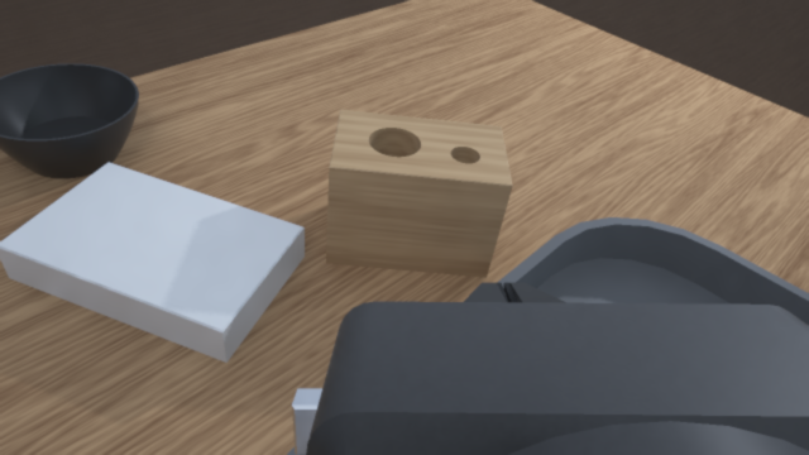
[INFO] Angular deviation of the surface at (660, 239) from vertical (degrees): 0
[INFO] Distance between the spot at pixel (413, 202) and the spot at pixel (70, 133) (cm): 23.2
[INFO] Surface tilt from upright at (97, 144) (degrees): 21
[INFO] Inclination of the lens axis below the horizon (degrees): 41
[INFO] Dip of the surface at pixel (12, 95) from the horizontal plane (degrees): 69
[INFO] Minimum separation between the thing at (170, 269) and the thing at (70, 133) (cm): 1.2
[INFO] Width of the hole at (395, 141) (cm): 2.7
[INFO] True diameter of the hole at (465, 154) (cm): 1.5
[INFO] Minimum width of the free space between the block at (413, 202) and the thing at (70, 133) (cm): 12.3
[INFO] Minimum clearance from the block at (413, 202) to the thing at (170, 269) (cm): 1.2
